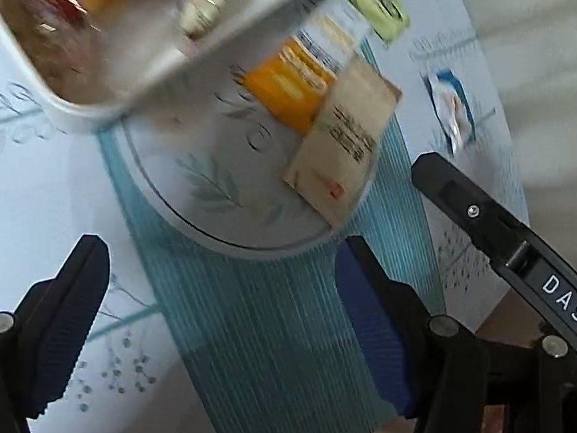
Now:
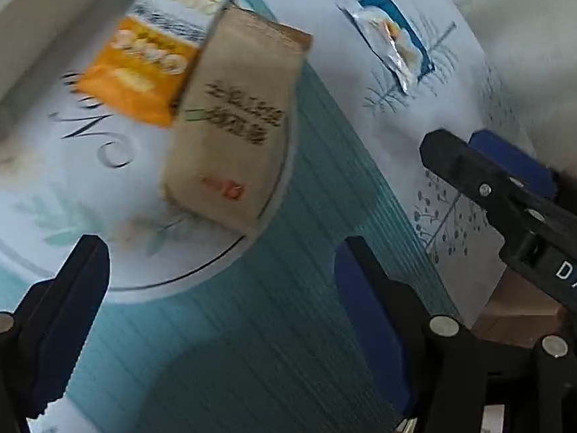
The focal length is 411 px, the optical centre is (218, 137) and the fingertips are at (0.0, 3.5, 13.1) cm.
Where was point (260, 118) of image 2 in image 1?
[362, 142]
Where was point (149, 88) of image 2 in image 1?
[299, 98]
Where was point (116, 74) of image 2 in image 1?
[279, 79]
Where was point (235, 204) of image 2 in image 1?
[334, 201]
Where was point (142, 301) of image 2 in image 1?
[251, 260]
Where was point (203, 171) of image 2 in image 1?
[320, 170]
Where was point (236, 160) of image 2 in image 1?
[343, 169]
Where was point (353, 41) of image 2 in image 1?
[426, 103]
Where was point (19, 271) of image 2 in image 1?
[164, 215]
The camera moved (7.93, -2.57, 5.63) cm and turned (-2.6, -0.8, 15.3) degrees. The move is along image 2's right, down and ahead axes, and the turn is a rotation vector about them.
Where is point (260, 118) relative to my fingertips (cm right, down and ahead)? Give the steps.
Match in image 1: (362, 142)
Lens distortion: too large to triangulate
Depth: about 21.9 cm
Right of the camera = (x - centre x) * depth / focal length = (260 - 218) * 21.9 / 411 = 2.2 cm
Down from the camera = (y - centre y) * depth / focal length = (118 - 137) * 21.9 / 411 = -1.0 cm
From the fingertips = (right, down, depth) - fingertips = (2.2, -1.0, 21.9) - (0.0, 3.5, 13.1) = (2.2, -4.5, 8.8) cm
Between the fingers? no
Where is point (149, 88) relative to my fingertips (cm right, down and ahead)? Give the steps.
Match in image 1: (299, 98)
Lens distortion: small
Without the rotation = (299, 98) rotated by (2.6, 0.8, -15.3) degrees = (290, 58)
Shift in x = 290 - 149 = 141 px
Pixels from centre = 290 - 218 = 72 px
Depth = (focal length * move right - pixels from centre * move ahead) / shift = (411 * 7.93 - 72 * 5.63) / 141 = (3259.23 - 405.36) / 141 = 2853.87 / 141 = 20.2 cm
Right of the camera = (x - centre x) * depth / focal length = (149 - 218) * 20.2 / 411 = -3.4 cm
Down from the camera = (y - centre y) * depth / focal length = (88 - 137) * 20.2 / 411 = -2.4 cm
From the fingertips = (right, down, depth) - fingertips = (-3.4, -2.4, 20.2) - (0.0, 3.5, 13.1) = (-3.4, -5.9, 7.1) cm
Between the fingers? no
